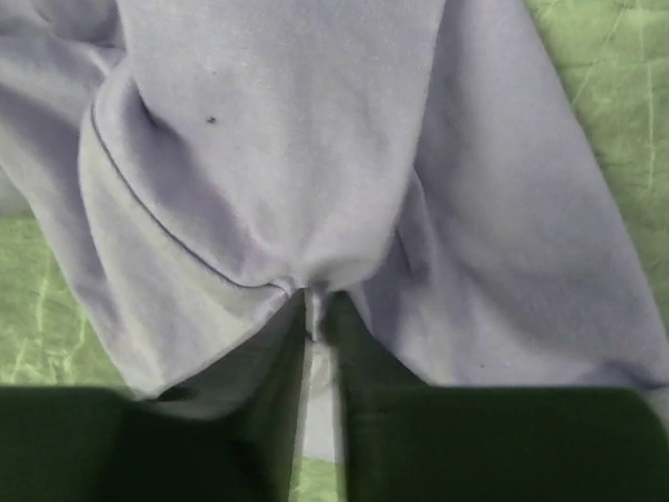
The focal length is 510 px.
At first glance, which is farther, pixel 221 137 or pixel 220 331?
pixel 220 331

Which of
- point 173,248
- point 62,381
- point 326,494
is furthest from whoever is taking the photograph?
point 62,381

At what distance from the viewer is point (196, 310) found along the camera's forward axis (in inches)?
7.30

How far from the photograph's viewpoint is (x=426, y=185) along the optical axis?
15.8 cm

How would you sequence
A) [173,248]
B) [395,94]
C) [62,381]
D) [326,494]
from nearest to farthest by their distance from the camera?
[326,494] → [395,94] → [173,248] → [62,381]

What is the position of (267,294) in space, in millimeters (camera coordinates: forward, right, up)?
(166, -22, -14)

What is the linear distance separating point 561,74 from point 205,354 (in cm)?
15.5

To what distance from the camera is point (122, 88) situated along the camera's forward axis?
0.15 meters

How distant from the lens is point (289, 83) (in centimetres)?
13.1

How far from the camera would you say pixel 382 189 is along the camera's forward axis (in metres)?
0.14

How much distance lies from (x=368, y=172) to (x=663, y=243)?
0.09m

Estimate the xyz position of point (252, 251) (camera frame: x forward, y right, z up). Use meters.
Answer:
(0.161, -0.026, 0.000)

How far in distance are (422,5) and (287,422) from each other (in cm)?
10.5

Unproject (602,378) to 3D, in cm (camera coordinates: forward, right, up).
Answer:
(16.4, 8.7, -4.1)

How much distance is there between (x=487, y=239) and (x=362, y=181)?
47 mm

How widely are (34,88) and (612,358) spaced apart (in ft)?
0.71

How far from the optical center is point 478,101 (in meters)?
0.14

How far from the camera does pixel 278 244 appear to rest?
0.514ft

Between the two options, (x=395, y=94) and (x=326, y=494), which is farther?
(x=395, y=94)

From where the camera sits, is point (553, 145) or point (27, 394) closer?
point (27, 394)

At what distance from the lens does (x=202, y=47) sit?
5.14 inches

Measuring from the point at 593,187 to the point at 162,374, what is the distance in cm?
16.9

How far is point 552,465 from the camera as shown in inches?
1.22
